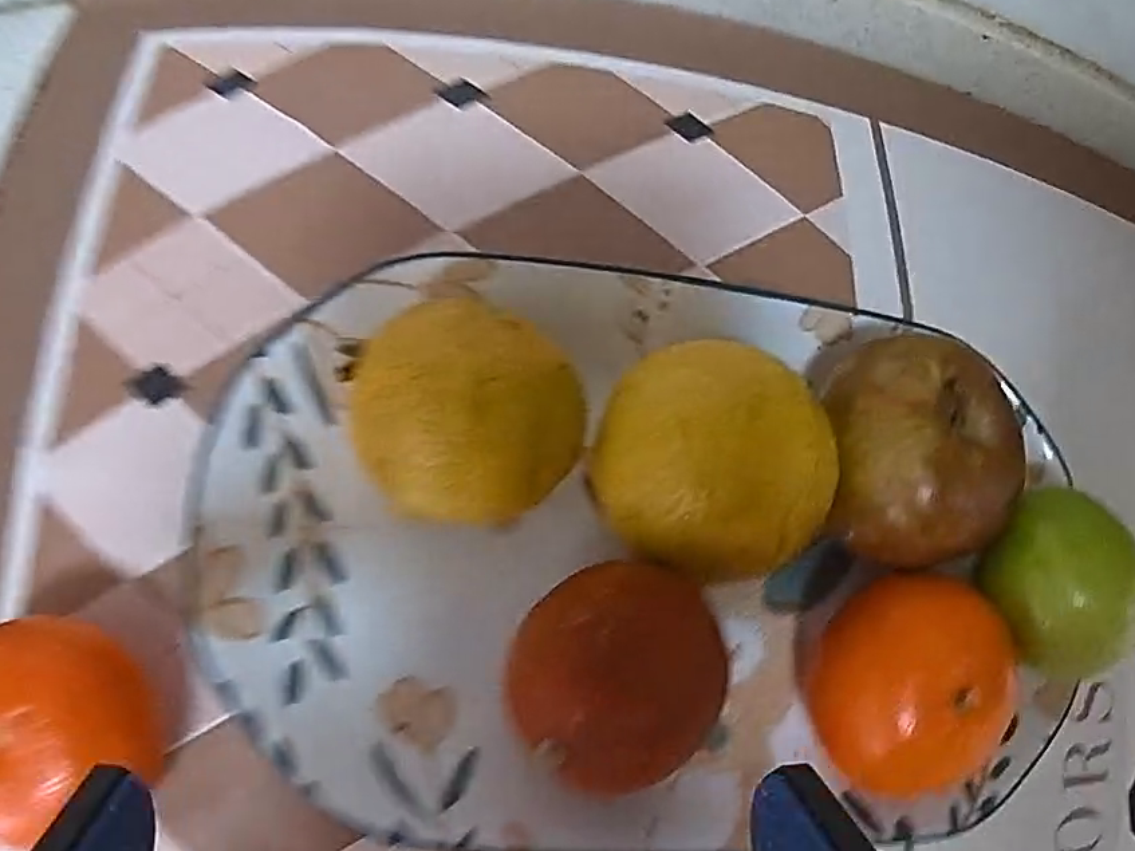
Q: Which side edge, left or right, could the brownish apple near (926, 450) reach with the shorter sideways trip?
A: Right
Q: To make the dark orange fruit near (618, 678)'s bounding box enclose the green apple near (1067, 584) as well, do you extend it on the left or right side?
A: Right
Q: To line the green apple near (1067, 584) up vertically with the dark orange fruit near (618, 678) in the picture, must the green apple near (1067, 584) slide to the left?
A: Yes
